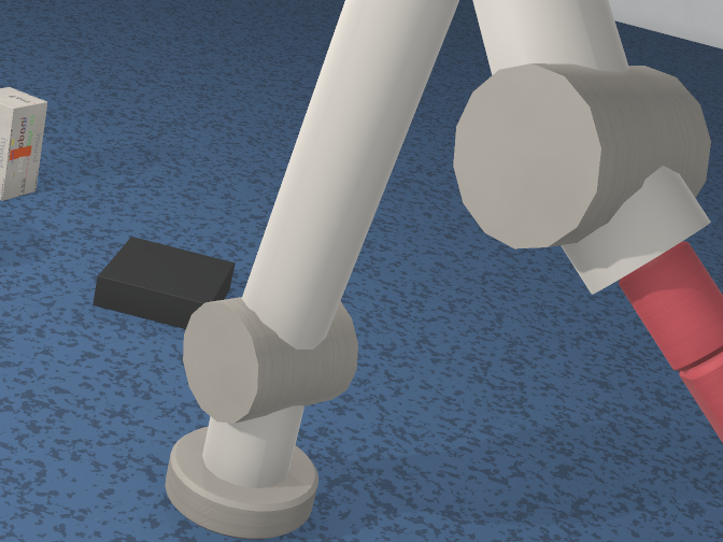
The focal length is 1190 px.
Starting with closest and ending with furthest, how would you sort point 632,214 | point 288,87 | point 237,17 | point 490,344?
point 632,214 < point 490,344 < point 288,87 < point 237,17

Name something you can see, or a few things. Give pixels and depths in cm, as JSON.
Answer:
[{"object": "box", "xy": [5, 143], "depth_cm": 149.2}]

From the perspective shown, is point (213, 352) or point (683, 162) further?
point (213, 352)

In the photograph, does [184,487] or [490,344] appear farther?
[490,344]

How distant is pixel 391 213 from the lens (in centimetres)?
182.3

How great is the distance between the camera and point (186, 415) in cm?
114.1

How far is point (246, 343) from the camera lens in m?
0.92

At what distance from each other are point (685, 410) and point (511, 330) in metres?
0.23

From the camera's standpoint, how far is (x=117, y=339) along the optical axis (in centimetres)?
125.0

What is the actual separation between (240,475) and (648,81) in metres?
0.50

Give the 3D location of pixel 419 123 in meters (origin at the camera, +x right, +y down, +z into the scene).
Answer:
(0.114, -0.294, 2.364)

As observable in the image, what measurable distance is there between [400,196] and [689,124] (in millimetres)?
1255

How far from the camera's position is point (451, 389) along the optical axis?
132.1 centimetres

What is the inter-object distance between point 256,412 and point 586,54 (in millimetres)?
419

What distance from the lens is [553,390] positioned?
137.8 cm

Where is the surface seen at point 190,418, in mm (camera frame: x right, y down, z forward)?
(-163, 142, 1137)

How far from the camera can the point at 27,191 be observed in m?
1.56

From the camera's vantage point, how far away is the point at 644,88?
0.65m
